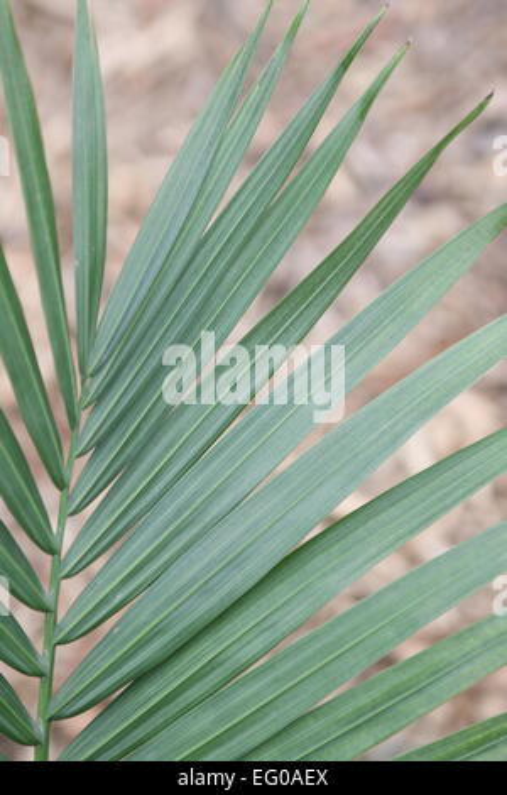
The narrow green leaflet at <212, 251> sits 78.7 cm from the camera.
The central stem sits 78.3 cm from the camera.
The actual distance between the spot at pixel <0, 65> and the central stem at <54, 606> is close to 24.1 cm.
Along the camera's viewing axis, the spot at pixel <0, 65> is 77.7 cm out.
By my estimate, the spot at pixel <303, 391> is 74.5 cm from the camera.
The distance from the camera to the spot at pixel <364, 344> is 74.1 cm.
